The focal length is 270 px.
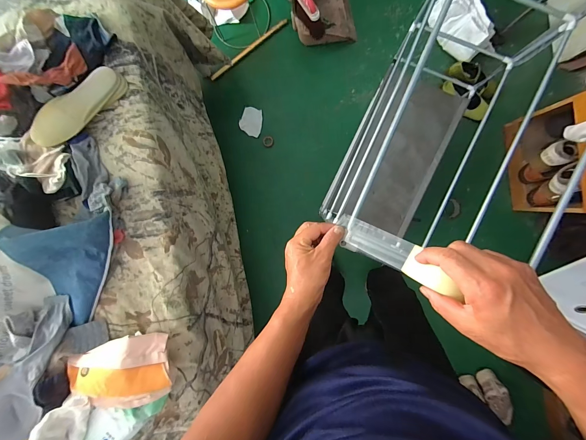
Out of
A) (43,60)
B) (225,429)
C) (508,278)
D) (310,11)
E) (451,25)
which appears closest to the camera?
(508,278)

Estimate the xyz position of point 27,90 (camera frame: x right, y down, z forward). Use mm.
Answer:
(-609, -296, 617)

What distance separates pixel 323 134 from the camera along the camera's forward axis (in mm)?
1297

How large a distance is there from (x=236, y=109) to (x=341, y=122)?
20.63 inches

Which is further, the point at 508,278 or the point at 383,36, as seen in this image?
the point at 383,36

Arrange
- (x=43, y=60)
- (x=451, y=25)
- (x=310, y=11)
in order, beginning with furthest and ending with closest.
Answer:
(x=451, y=25) > (x=310, y=11) > (x=43, y=60)

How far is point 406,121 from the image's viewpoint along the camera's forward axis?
0.885 meters

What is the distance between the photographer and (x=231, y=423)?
1.008 ft

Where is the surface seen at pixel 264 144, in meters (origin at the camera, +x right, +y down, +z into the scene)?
(-0.141, -0.375, 1.328)

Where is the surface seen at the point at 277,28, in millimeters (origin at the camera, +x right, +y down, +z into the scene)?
(-73, -926, 1299)

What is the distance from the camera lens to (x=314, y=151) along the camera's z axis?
1.311 metres

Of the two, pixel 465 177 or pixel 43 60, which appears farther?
pixel 465 177

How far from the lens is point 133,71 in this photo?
676 millimetres

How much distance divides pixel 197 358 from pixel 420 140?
962mm

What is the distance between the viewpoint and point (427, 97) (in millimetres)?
874

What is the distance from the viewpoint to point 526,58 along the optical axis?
683 mm

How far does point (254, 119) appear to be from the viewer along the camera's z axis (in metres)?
1.322

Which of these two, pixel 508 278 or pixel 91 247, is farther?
pixel 91 247

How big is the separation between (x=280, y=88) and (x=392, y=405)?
134.8cm

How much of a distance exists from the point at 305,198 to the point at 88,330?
0.978m

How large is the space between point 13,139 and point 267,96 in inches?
38.34

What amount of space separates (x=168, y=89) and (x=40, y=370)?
79.0 cm

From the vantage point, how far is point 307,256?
38.3 cm
